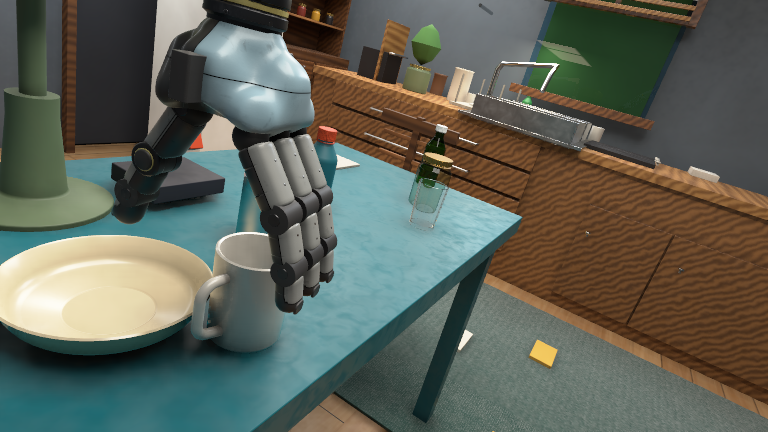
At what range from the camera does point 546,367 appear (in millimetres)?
1946

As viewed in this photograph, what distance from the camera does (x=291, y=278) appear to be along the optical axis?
32.5cm

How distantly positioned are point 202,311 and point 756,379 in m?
2.733

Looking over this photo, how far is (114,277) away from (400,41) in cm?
312.9

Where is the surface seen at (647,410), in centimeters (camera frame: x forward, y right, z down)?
(184.4, 110.2, 81.3)

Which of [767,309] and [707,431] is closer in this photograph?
[707,431]

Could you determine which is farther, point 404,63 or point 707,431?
point 404,63

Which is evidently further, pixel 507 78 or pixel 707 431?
pixel 507 78

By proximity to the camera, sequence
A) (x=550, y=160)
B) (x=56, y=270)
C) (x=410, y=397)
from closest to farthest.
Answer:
(x=56, y=270) → (x=410, y=397) → (x=550, y=160)

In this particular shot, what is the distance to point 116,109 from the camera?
3.084 m

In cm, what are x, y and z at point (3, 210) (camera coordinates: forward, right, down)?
(58.3, -50.3, -0.7)

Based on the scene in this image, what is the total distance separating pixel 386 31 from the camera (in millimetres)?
3097

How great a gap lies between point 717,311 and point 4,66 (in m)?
4.035

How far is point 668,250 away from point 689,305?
298 mm

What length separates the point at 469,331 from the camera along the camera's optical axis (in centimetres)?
205.6

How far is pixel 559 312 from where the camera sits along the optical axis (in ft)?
8.270

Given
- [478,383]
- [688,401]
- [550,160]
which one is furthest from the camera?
[550,160]

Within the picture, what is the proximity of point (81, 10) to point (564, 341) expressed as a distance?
10.995 feet

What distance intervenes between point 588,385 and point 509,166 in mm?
1236

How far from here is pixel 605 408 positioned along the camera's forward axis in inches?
70.23

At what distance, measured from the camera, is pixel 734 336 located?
2165 millimetres

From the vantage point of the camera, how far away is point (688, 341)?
7.440 ft

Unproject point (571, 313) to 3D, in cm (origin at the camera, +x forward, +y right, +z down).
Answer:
(254.9, 108.4, 56.4)
